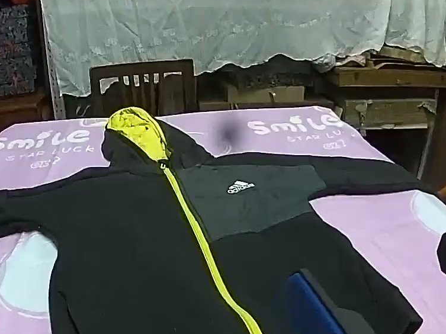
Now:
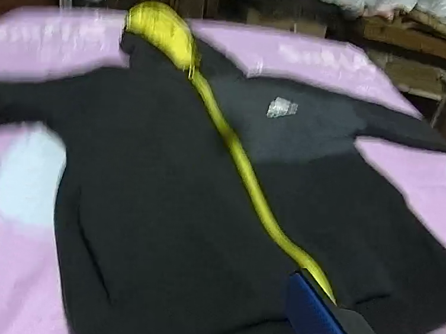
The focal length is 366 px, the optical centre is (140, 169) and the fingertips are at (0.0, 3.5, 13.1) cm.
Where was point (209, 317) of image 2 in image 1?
out of view
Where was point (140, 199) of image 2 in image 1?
[114, 283]
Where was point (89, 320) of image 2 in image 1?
out of view
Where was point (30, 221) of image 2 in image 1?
[30, 307]
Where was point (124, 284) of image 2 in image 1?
out of view
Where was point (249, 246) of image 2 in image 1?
[204, 310]
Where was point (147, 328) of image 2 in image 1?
out of view
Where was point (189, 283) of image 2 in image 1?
out of view
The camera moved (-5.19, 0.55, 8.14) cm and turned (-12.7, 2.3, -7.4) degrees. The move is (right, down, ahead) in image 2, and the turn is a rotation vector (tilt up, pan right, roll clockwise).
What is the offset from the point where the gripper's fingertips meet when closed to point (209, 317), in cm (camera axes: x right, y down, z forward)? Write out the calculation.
In image 1: out of view, so can't triangulate
Depth ≈ 20.9 cm
Right of the camera ≈ 4.3 cm
Down from the camera ≈ 9.0 cm
Offset = (right, down, depth) − fingertips = (4.3, 9.0, 20.9) − (0.0, 3.5, 13.1) = (4.3, 5.5, 7.8) cm
If I closed now, would that point be between the fingertips? no
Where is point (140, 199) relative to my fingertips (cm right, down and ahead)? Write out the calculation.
In image 1: (114, 283)
Lens distortion: small
Corrected for the turn = (114, 283) rotated by (12.7, -2.3, 7.4) degrees = (92, 194)
Parallax in x = 92 − 140 = -48 px
Pixels from centre = 92 − 140 = -48 px
Depth = (focal length × move right − pixels from centre × move ahead) / parallax = (366 × (-5.19) − (-48) × 8.14) / (-48) = (-1899.54 − (-390.72)) / (-48) = -1508.82 / (-48) = 31.4 cm
Right of the camera = (x − centre x) × depth / focal length = (140 − 140) × 31.4 / 366 = 0.0 cm
Down from the camera = (y − centre y) × depth / focal length = (199 − 169) × 31.4 / 366 = 2.6 cm
Offset = (right, down, depth) − fingertips = (0.0, 2.6, 31.4) − (0.0, 3.5, 13.1) = (0.0, -0.9, 18.3) cm
If I closed now, would that point be between the fingertips? no
